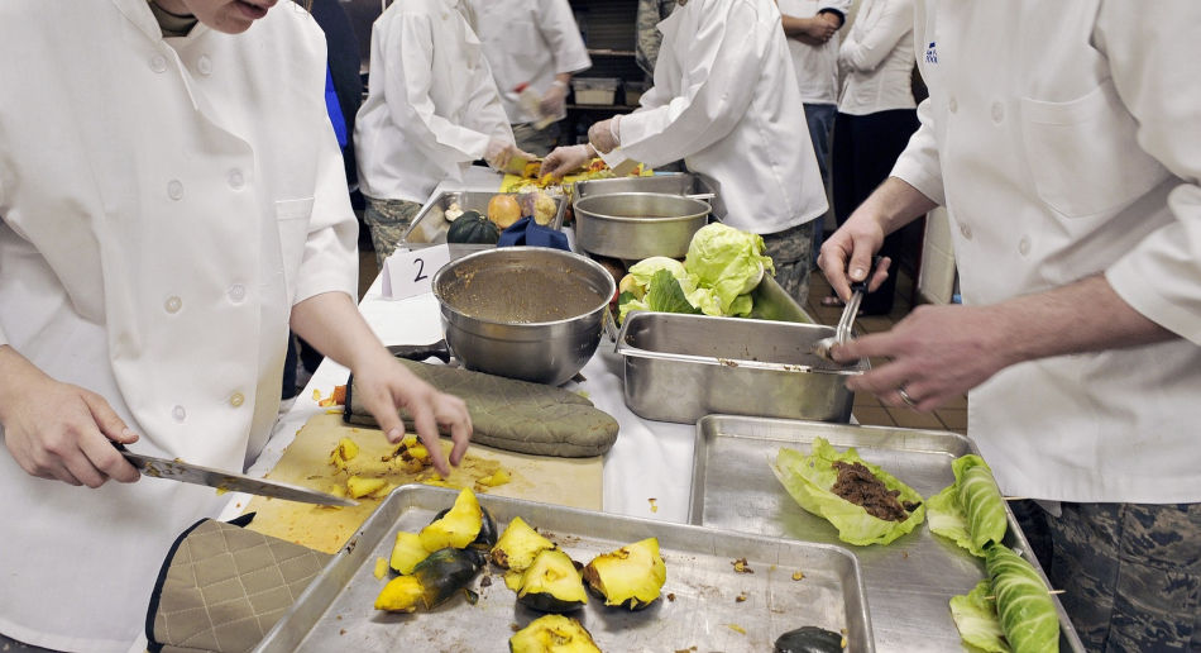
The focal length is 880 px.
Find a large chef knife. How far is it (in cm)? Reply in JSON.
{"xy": [229, 480], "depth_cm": 95.2}
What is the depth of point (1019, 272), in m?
1.131
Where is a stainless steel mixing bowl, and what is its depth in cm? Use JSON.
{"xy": [524, 311], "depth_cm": 152.4}
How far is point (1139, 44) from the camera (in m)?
0.922
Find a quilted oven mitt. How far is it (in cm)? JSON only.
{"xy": [512, 414], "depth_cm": 126.1}
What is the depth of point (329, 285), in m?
1.265
